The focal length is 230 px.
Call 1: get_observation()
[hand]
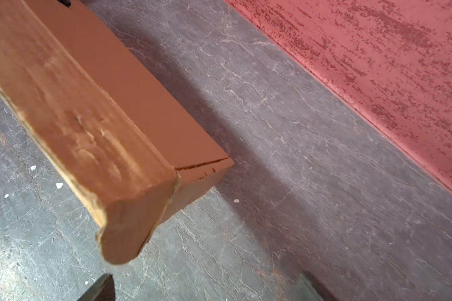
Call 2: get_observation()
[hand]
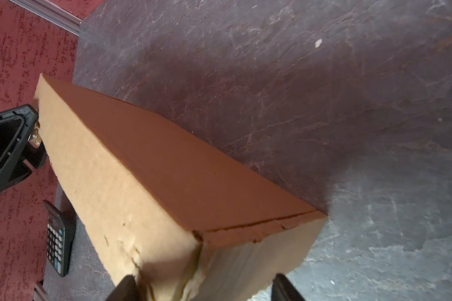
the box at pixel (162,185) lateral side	left
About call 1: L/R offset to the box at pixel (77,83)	55 millimetres left
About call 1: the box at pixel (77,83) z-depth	105 millimetres
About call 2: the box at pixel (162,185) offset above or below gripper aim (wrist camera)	28 millimetres up
